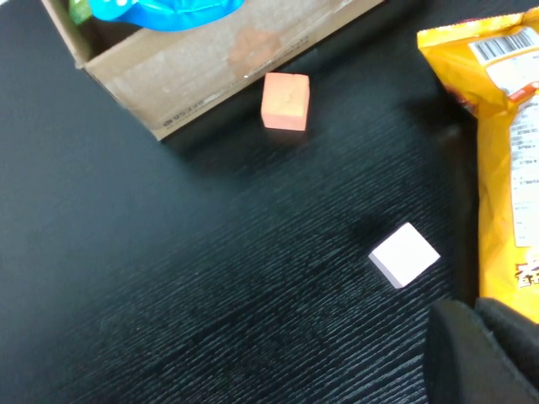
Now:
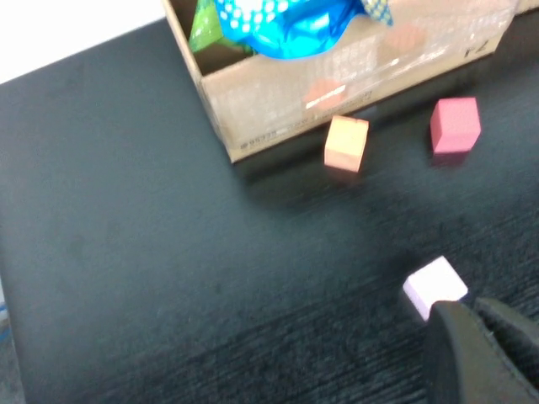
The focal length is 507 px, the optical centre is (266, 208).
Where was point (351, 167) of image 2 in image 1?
[296, 128]
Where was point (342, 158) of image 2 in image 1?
[283, 120]
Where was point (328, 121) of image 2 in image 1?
[262, 77]
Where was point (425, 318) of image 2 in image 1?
[397, 287]
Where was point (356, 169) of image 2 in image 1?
[303, 128]
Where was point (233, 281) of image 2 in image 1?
[181, 278]
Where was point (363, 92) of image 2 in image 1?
[297, 37]
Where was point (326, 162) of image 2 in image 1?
[266, 126]
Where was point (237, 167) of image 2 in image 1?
[167, 144]
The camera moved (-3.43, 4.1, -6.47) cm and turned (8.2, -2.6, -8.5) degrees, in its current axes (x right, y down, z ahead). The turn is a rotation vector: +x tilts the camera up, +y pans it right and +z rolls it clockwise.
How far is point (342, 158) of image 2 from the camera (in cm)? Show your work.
Match in image 1: (283, 120)
Lens distortion: small
Without the rotation = (283, 120) rotated by (-8.2, 2.6, 8.5) degrees = (313, 198)
Shift in y = 198 - 158 = 40 px
Pixels from centre = 198 - 208 = -10 px
Depth = (focal length * move down - pixels from centre * move ahead) / shift = (507 * 4.1 - (-10) * (-6.47)) / 40 = (2078.7 - 64.7) / 40 = 2014 / 40 = 50.4 cm
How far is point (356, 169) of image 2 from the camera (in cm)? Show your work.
Match in image 1: (303, 128)
Lens distortion: small
Without the rotation = (303, 128) rotated by (-8.2, 2.6, 8.5) degrees = (332, 209)
Shift in y = 209 - 169 = 40 px
Pixels from centre = 209 - 208 = 1 px
Depth = (focal length * move down - pixels from centre * move ahead) / shift = (507 * 4.1 - 1 * (-6.47)) / 40 = (2078.7 - (-6.47)) / 40 = 2085.17 / 40 = 52.1 cm
